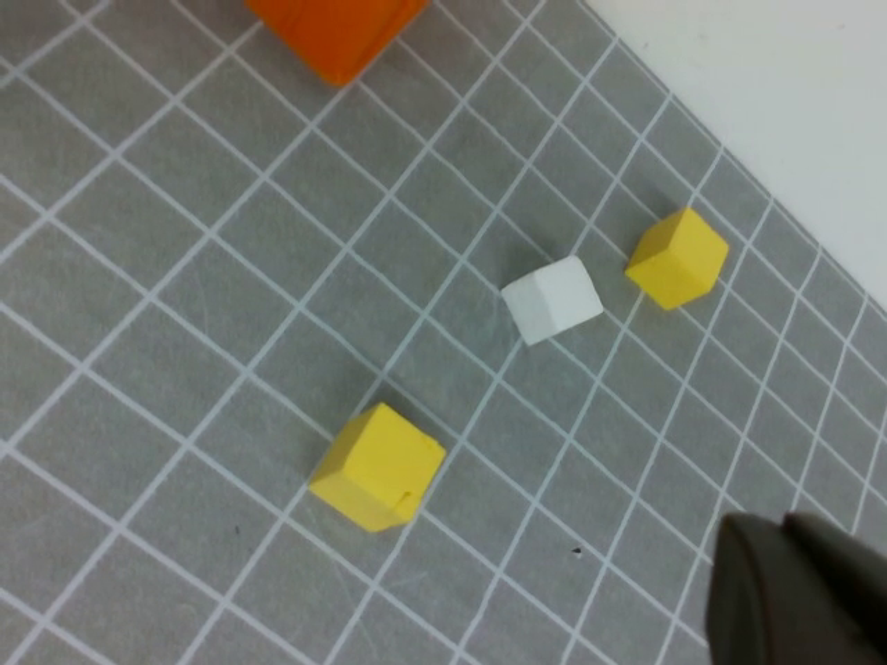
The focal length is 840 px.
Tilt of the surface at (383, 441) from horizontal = 1°
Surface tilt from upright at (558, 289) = 89°
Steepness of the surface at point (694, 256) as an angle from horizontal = 1°
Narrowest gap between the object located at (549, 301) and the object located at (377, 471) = 96 mm
